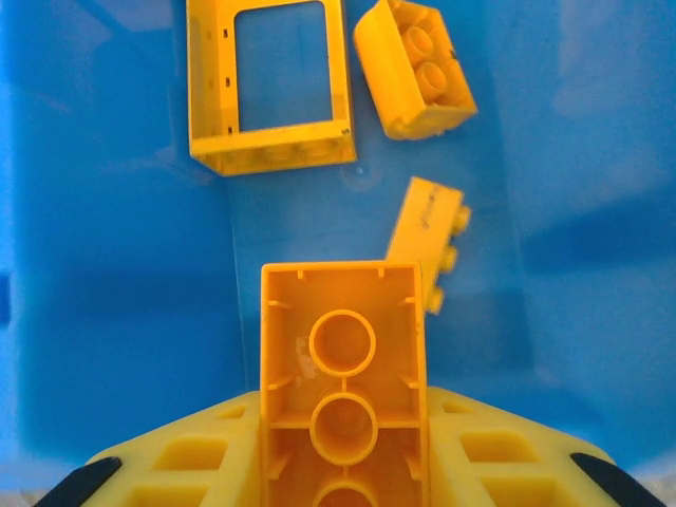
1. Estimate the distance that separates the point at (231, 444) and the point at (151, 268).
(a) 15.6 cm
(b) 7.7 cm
(b) 7.7 cm
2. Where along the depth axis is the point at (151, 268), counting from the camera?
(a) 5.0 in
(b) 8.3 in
(a) 5.0 in
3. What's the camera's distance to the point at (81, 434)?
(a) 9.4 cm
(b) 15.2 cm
(a) 9.4 cm
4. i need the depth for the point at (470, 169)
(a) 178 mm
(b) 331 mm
(a) 178 mm
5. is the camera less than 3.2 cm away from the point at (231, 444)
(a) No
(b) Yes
(a) No
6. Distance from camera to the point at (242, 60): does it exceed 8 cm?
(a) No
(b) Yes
(b) Yes
